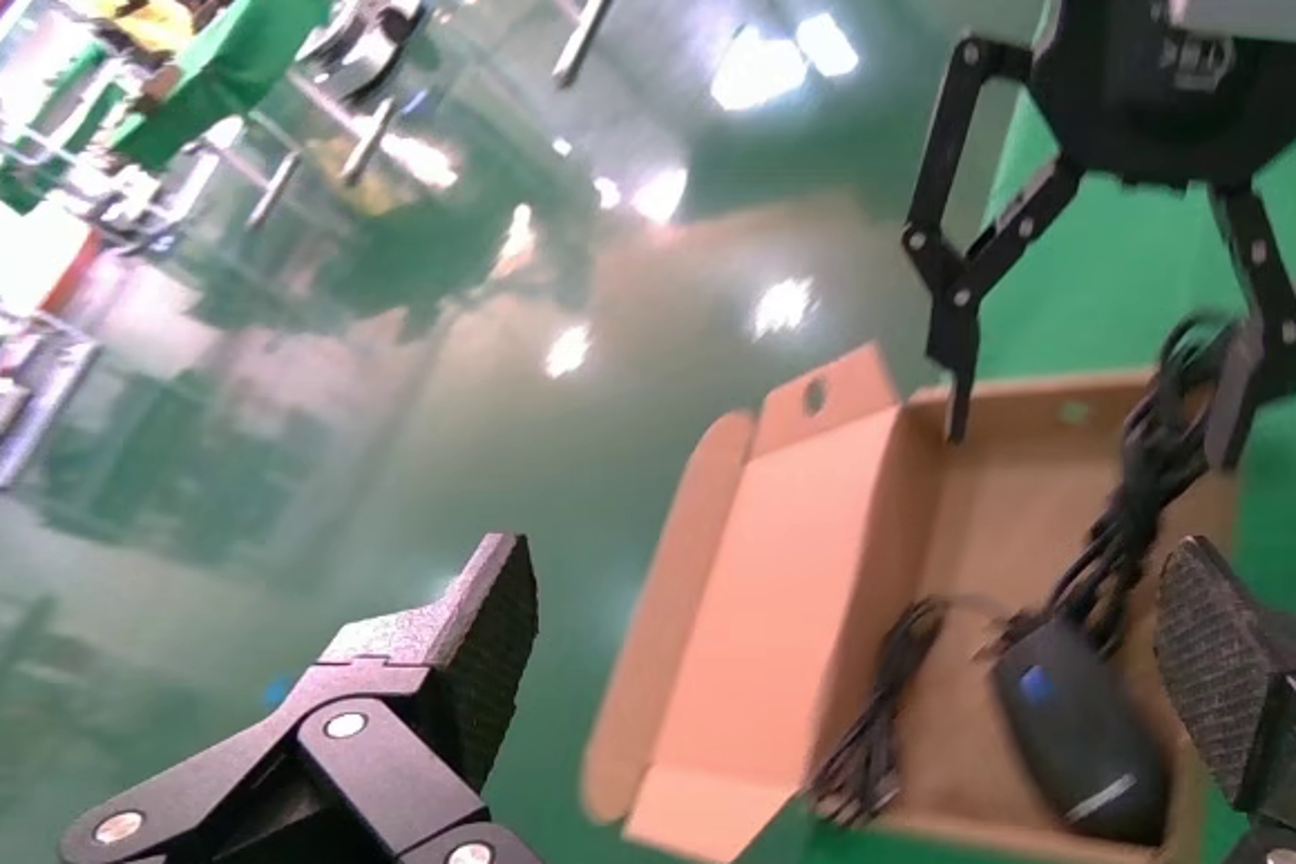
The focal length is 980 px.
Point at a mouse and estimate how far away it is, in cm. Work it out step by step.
Location: (1078, 726)
Opposite edges: (1027, 631), (1137, 843)
Span in pixels = √((1137 − 1027)² + (843 − 631)²) = 239 px
True span ≈ 10.2 cm
Depth = focal length × true span / span in pixels = 980 × 10.2 / 239 = 41.8 cm
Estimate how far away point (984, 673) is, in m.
0.516
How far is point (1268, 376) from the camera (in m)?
0.348
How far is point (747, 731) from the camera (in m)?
0.586
